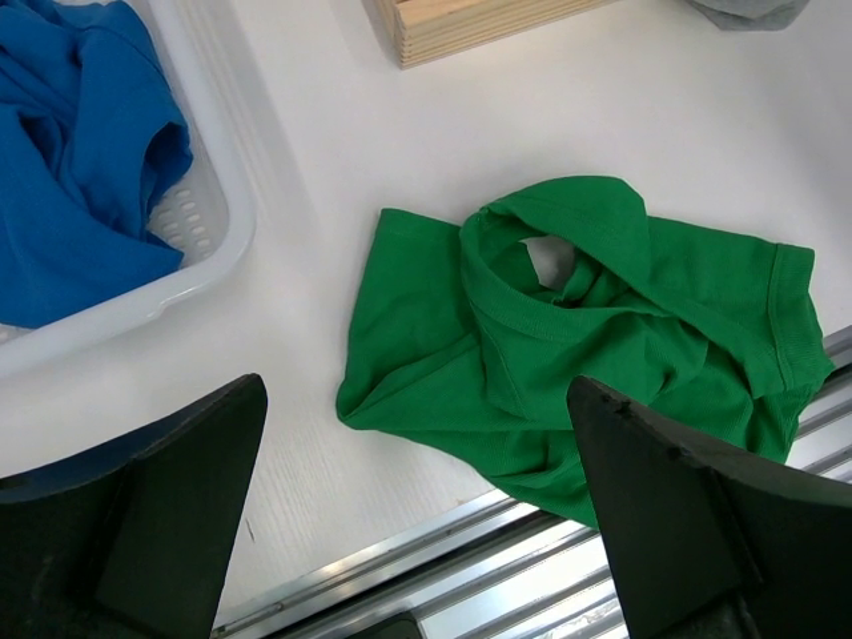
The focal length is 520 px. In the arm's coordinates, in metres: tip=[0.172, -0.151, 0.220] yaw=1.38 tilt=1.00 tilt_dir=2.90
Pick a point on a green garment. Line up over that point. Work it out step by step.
Green garment: pixel (690, 318)
Spot straight below the gripper: (399, 392)
Gap right in the picture ≈ 0.193 m
Gap up in the picture ≈ 0.051 m
Picture right, in the arm's axes = (cos(yaw), sin(yaw)) = (cos(1.38), sin(1.38)) = (0.190, 0.982)
Picture up, in the arm's axes = (-sin(yaw), cos(yaw)) = (-0.982, 0.190)
Move = gap right × picture right + gap up × picture up = 0.193 × (0.190, 0.982) + 0.051 × (-0.982, 0.190) = (-0.013, 0.199) m
Target = tip + move = (0.172, -0.151) + (-0.013, 0.199) = (0.159, 0.048) m
Length of the move = √((-0.013)² + 0.199²) = 0.199 m
Lined up before moving (within 0.02 m)? 0.199 ≥ 0.02, so no
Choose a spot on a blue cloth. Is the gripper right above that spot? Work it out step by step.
Blue cloth: pixel (93, 125)
Spot straight below the gripper: (399, 392)
Gap right in the picture ≈ -0.181 m
Gap up in the picture ≈ 0.150 m
Picture right, in the arm's axes = (cos(yaw), sin(yaw)) = (cos(1.38), sin(1.38)) = (0.190, 0.982)
Picture up, in the arm's axes = (-sin(yaw), cos(yaw)) = (-0.982, 0.190)
Move = gap right × picture right + gap up × picture up = -0.181 × (0.190, 0.982) + 0.150 × (-0.982, 0.190) = (-0.182, -0.149) m
Target = tip + move = (0.172, -0.151) + (-0.182, -0.149) = (-0.010, -0.300) m
Length of the move = √((-0.182)² + (-0.149)²) = 0.235 m
Lined up (within 0.02 m)? 0.235 ≥ 0.02, so no
